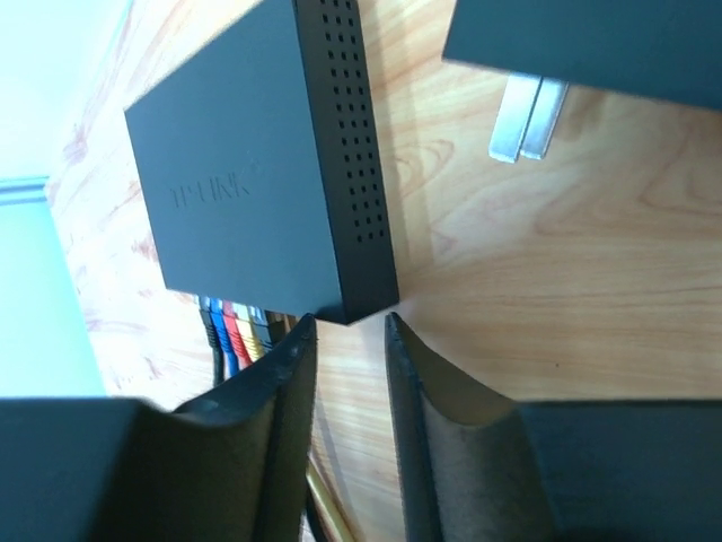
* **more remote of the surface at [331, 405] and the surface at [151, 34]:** The surface at [151, 34]
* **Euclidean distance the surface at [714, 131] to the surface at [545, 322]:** 0.054m
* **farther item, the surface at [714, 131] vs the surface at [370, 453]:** The surface at [370, 453]
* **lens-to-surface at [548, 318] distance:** 0.112m
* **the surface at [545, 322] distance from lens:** 0.113m
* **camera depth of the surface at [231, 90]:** 0.150m
